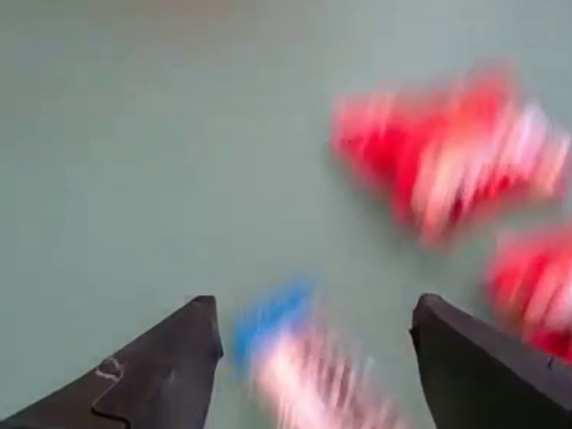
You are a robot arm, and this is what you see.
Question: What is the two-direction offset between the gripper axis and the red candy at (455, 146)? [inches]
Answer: Shift 2.3 in right and 0.9 in up.

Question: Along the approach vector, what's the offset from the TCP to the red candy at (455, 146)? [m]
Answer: 0.097 m ahead.

